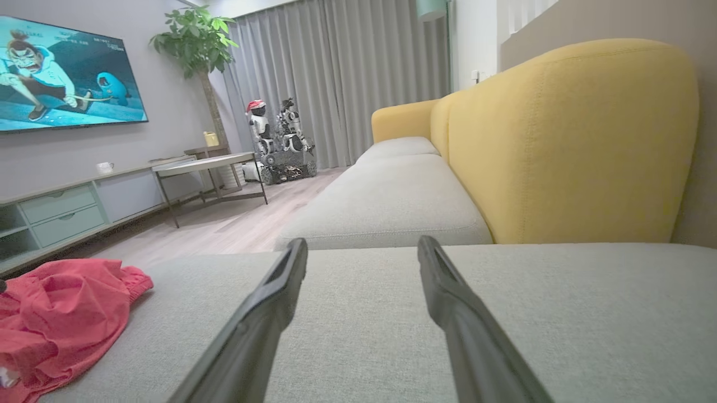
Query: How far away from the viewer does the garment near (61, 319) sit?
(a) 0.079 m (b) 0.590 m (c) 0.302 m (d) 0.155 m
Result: c
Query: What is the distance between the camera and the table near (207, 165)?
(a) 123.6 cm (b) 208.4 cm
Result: b
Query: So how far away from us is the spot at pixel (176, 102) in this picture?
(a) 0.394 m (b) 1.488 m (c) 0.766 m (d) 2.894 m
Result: d
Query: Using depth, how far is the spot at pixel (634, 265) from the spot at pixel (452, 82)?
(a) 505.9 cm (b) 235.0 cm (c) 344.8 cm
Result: c
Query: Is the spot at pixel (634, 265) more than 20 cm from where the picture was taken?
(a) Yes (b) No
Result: a
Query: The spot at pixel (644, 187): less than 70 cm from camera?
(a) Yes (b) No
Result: a
